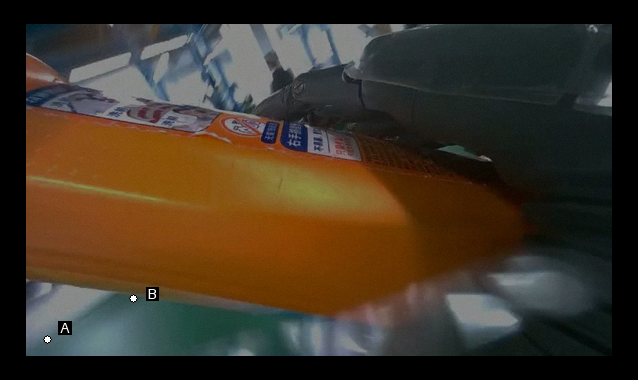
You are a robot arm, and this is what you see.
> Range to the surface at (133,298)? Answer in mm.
Approximately 534 millimetres.
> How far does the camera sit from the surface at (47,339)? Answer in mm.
Approximately 513 millimetres.
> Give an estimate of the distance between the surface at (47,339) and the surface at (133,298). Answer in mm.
Approximately 149 millimetres.
